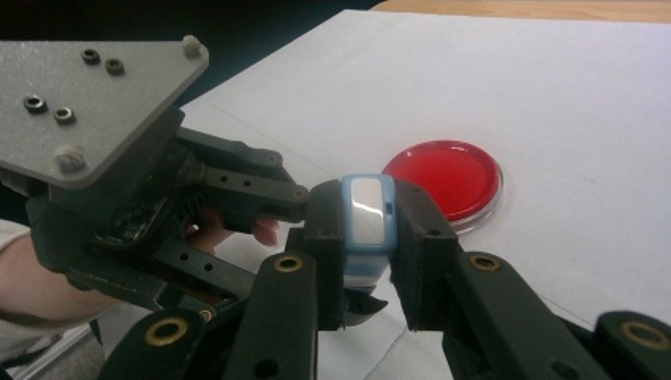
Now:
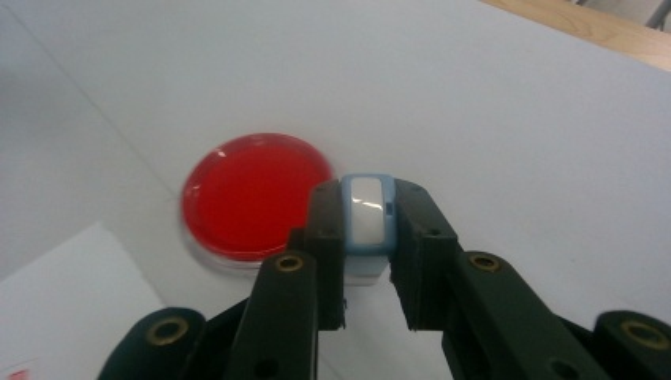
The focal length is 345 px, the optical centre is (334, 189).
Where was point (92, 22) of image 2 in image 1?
[270, 102]
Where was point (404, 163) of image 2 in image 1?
[547, 148]
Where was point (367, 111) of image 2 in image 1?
[502, 118]
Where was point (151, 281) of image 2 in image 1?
hidden
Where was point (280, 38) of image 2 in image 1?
[412, 84]
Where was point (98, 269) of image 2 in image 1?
hidden
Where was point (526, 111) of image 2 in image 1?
[656, 91]
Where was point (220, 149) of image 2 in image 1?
[397, 157]
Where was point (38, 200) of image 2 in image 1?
hidden
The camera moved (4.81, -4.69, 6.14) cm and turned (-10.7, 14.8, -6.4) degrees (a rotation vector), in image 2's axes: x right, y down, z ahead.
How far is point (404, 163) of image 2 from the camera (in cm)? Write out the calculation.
Match in image 1: (547, 148)
Lens distortion: small
With the camera's turn undone = (547, 148) rotated by (10.7, -14.8, 6.4) degrees = (450, 107)
Shift in y = 107 - 163 = -56 px
Pixels from centre = 107 - 189 = -82 px
Depth = (focal length × move down - pixels from centre × move ahead) / shift = (345 × (-4.69) - (-82) × 6.14) / (-56) = (-1618.05 - (-503.48)) / (-56) = -1114.57 / (-56) = 19.9 cm
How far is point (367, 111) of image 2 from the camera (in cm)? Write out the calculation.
Match in image 1: (502, 118)
Lens distortion: small
With the camera's turn undone = (502, 118) rotated by (10.7, -14.8, 6.4) degrees = (417, 71)
Shift in x = 417 - 367 = 50 px
Pixels from centre = 417 - 334 = 83 px
Depth = (focal length × move right - pixels from centre × move ahead) / shift = (345 × 4.81 - 83 × 6.14) / 50 = (1659.45 - 509.62) / 50 = 1149.83 / 50 = 23.0 cm
